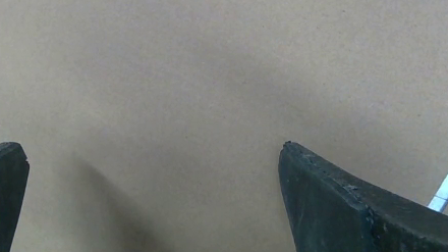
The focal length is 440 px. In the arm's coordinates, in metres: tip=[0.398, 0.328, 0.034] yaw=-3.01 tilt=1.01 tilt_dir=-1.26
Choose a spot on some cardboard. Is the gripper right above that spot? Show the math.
Cardboard: at (147, 11)
Where the gripper would land: (166, 152)
Gap right in the image ≈ -0.006 m
Gap up in the image ≈ 0.054 m
Image right, in the arm's axes = (cos(yaw), sin(yaw)) = (cos(-3.01), sin(-3.01)) = (-0.991, -0.131)
Image up, in the arm's axes = (-sin(yaw), cos(yaw)) = (0.131, -0.991)
Move = gap right × image right + gap up × image up = -0.006 × (-0.991, -0.131) + 0.054 × (0.131, -0.991) = (0.013, -0.053) m
Target = tip + move = (0.398, 0.328) + (0.013, -0.053) = (0.411, 0.275) m
Length of the move = √(0.013² + (-0.053)²) = 0.055 m
Lined up (within 0.02 m)? 0.055 ≥ 0.02, so no
